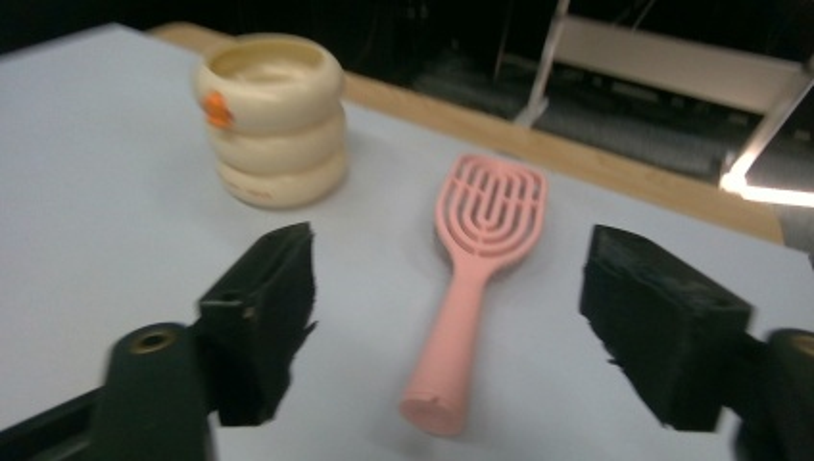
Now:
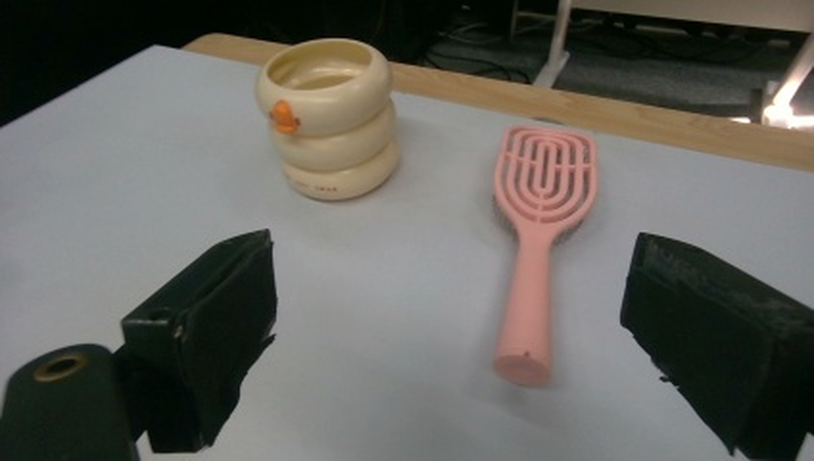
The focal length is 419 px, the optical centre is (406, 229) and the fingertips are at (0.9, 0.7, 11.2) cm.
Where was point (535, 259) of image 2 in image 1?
[466, 294]
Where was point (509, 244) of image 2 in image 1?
[445, 276]
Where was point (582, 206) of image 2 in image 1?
[525, 244]
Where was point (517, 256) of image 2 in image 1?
[449, 289]
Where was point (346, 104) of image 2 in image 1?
[288, 105]
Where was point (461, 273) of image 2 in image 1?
[388, 301]
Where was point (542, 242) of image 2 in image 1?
[477, 277]
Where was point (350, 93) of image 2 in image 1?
[294, 93]
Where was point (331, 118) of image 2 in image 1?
[269, 117]
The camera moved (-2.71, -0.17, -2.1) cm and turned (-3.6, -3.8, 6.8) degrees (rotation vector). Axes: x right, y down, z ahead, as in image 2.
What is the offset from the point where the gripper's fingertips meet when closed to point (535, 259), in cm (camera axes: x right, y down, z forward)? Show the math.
Same point in image 1: (466, 294)
Lens distortion: small
With the camera's turn undone = (466, 294) rotated by (3.6, 3.8, -6.8) degrees = (500, 259)
Disparity in x = 500 - 535 = -35 px
Pixels from centre = 500 - 406 = 94 px
Depth = (focal length * move right - pixels from centre * move ahead) / disparity = (419 * (-2.71) - 94 * (-2.1)) / (-35) = (-1135.49 - (-197.4)) / (-35) = -938.09 / (-35) = 26.8 cm
Right of the camera = (x - centre x) * depth / focal length = (535 - 406) * 26.8 / 419 = 8.3 cm
Down from the camera = (y - centre y) * depth / focal length = (259 - 229) * 26.8 / 419 = 1.9 cm
Offset = (right, down, depth) - fingertips = (8.3, 1.9, 26.8) - (0.9, 0.7, 11.2) = (7.4, 1.2, 15.6) cm
Between the fingers? no
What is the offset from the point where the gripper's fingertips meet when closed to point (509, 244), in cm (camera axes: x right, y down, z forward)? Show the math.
Same point in image 1: (445, 276)
Lens distortion: small
With the camera's turn undone = (445, 276) rotated by (3.6, 3.8, -6.8) degrees = (477, 243)
Disparity in x = 477 - 509 = -32 px
Pixels from centre = 477 - 406 = 71 px
Depth = (focal length * move right - pixels from centre * move ahead) / disparity = (419 * (-2.71) - 71 * (-2.1)) / (-32) = (-1135.49 - (-149.1)) / (-32) = -986.39 / (-32) = 30.8 cm
Right of the camera = (x - centre x) * depth / focal length = (509 - 406) * 30.8 / 419 = 7.6 cm
Down from the camera = (y - centre y) * depth / focal length = (244 - 229) * 30.8 / 419 = 1.1 cm
Offset = (right, down, depth) - fingertips = (7.6, 1.1, 30.8) - (0.9, 0.7, 11.2) = (6.7, 0.4, 19.6) cm
Between the fingers? no
